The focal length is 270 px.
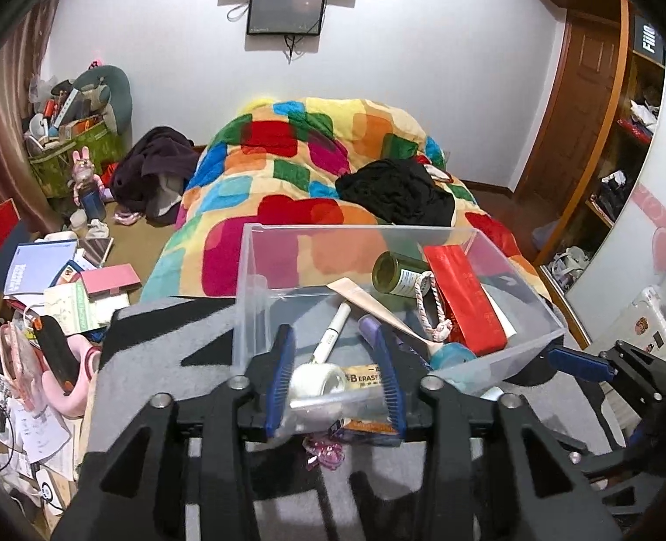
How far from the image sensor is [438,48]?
1.157 metres

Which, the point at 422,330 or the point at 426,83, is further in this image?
the point at 426,83

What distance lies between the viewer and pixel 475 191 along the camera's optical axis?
78.85 inches

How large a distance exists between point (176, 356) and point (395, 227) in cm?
23.1

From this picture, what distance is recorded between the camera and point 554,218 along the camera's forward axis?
5.096ft

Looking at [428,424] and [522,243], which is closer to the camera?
[428,424]

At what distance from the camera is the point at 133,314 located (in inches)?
8.28

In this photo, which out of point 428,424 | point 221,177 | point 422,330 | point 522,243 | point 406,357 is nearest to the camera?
point 428,424

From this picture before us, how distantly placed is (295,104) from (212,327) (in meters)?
0.760

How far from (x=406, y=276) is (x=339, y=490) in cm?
18.8

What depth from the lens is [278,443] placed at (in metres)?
0.155

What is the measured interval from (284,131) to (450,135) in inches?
60.65

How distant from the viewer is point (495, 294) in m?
0.255

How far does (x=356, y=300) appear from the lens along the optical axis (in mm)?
241

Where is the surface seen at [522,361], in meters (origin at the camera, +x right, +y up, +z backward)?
(0.163, -0.080, -0.181)

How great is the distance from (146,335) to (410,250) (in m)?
0.277

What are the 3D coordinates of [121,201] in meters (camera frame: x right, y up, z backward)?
(-0.693, 0.218, -0.652)

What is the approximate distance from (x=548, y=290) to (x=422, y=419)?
162.7 centimetres

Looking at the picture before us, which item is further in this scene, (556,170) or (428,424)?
(556,170)

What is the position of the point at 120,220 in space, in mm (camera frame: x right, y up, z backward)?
(-705, 160, -673)

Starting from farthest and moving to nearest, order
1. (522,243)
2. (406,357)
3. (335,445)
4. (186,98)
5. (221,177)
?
1. (522,243)
2. (186,98)
3. (221,177)
4. (335,445)
5. (406,357)

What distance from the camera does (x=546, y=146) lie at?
4.881 ft

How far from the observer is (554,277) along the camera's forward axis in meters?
1.149
